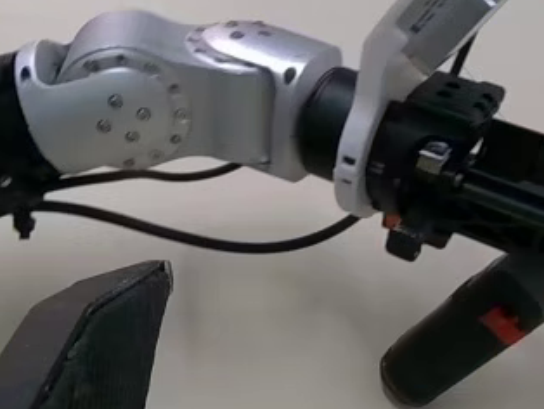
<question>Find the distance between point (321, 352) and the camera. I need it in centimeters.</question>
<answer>About 33.9 centimeters.</answer>
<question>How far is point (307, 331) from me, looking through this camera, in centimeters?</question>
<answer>About 34.7 centimeters.</answer>
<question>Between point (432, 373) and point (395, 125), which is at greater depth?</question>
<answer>Point (432, 373).</answer>
